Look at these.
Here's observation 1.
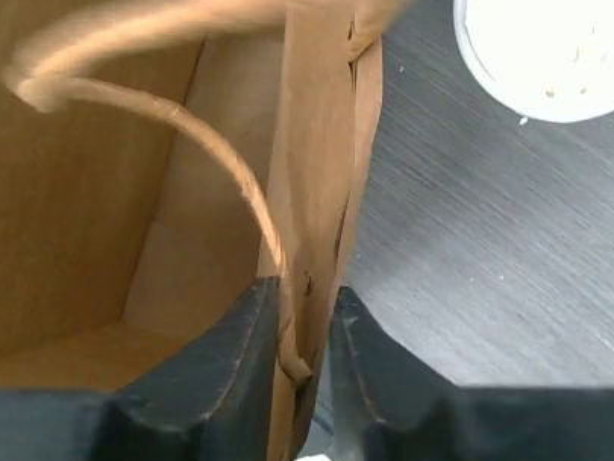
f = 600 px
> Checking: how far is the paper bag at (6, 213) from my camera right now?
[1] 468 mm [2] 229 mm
2
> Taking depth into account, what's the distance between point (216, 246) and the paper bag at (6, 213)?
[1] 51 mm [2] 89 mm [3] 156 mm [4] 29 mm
3
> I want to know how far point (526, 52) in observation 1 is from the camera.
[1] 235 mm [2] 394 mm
1
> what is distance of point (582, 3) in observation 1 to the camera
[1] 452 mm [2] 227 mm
2
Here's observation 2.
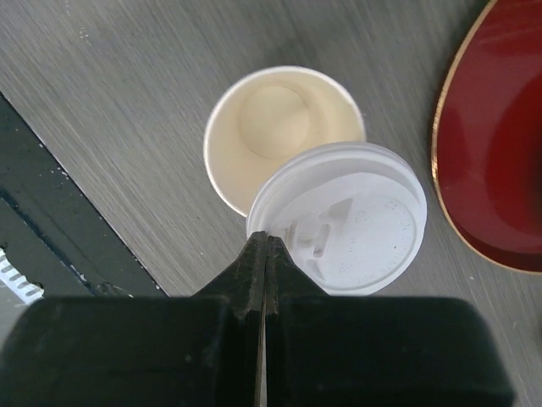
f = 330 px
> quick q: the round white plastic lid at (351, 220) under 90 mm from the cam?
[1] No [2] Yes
1
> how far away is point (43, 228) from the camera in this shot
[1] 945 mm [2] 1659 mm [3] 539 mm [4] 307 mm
4
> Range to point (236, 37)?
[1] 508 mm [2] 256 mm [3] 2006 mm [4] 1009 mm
2
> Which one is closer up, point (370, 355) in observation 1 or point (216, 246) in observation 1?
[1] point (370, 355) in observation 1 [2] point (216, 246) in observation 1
1
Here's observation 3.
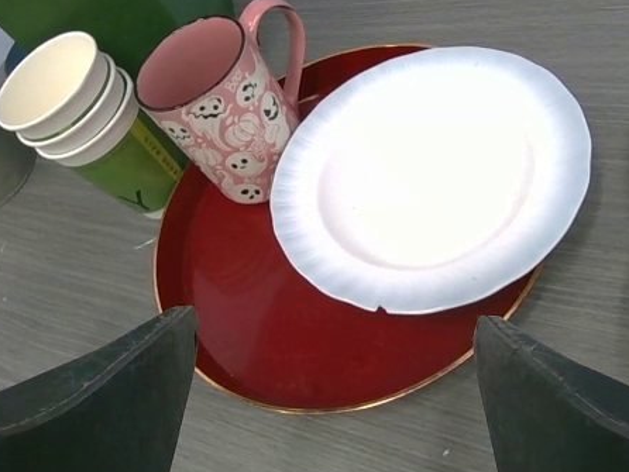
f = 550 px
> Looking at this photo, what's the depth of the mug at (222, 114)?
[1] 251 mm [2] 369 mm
2
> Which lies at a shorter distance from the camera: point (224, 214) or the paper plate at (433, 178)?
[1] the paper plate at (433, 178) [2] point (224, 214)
1
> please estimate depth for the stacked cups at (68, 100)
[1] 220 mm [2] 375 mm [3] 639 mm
2
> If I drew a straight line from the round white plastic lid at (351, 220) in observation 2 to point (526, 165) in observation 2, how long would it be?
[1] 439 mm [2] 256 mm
2
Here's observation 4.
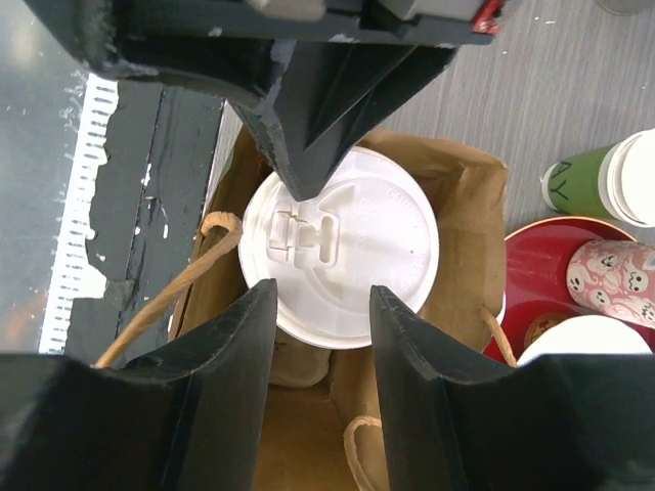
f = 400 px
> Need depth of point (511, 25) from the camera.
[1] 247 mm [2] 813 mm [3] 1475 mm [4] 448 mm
4
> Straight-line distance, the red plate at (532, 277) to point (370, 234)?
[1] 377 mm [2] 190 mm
1
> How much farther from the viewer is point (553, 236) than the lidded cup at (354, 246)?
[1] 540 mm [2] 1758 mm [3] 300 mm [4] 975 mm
3
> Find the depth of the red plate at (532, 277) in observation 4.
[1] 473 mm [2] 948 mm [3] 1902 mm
1
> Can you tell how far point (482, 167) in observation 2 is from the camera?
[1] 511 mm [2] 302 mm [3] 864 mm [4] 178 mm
2
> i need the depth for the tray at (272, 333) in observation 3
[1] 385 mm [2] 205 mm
1
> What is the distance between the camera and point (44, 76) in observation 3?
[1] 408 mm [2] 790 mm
1
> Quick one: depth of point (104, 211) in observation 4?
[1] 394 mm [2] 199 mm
1
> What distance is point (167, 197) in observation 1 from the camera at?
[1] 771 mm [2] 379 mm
2
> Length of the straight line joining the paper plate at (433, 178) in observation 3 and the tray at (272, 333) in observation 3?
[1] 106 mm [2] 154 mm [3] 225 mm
2
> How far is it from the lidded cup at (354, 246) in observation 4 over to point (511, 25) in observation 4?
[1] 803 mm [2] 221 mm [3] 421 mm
3
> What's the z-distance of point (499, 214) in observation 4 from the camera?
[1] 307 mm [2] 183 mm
2
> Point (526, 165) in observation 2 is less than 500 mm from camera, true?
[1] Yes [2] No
1
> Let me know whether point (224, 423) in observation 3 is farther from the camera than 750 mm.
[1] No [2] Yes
1
